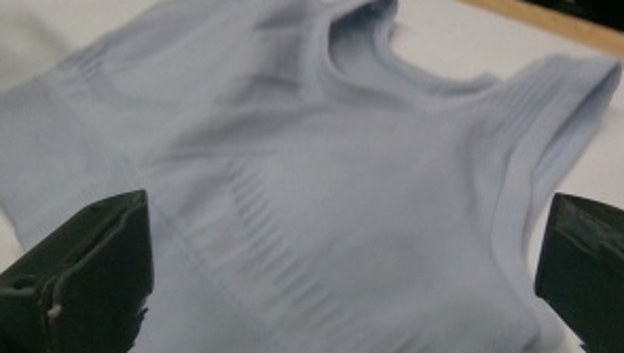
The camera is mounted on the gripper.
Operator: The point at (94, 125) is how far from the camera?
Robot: 0.267 m
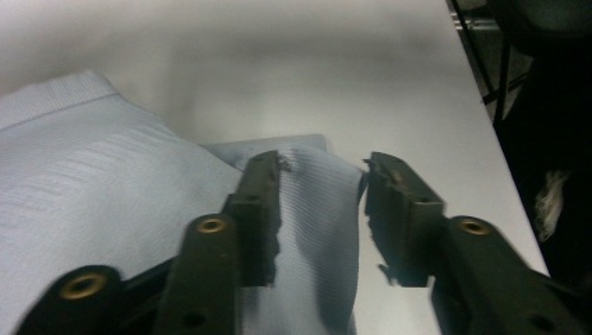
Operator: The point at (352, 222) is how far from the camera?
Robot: 0.119 m
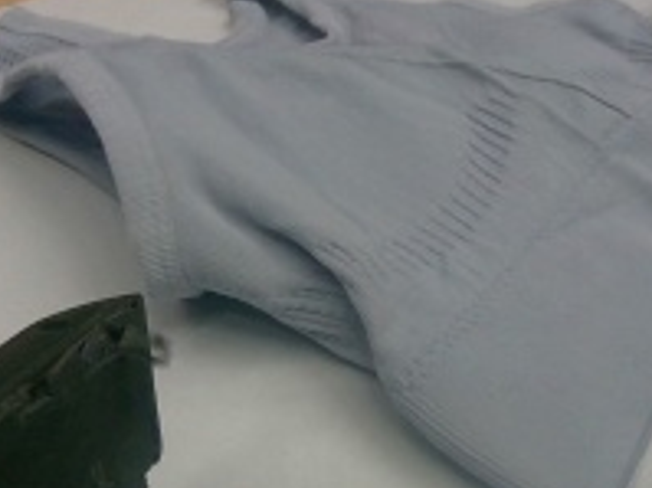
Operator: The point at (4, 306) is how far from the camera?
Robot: 0.236 m
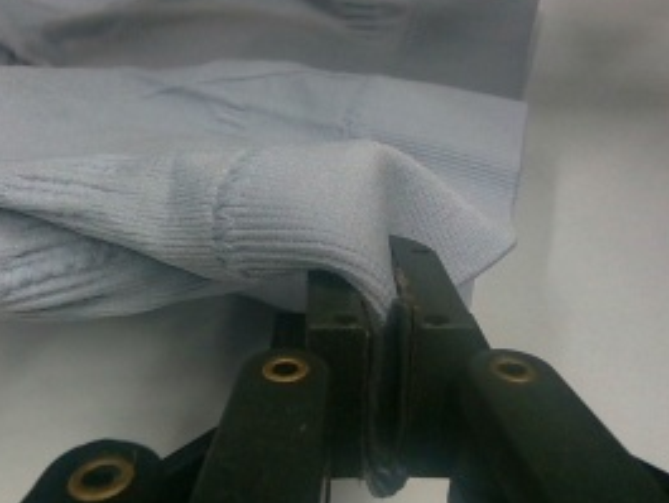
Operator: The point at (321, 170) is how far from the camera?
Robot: 0.100 m
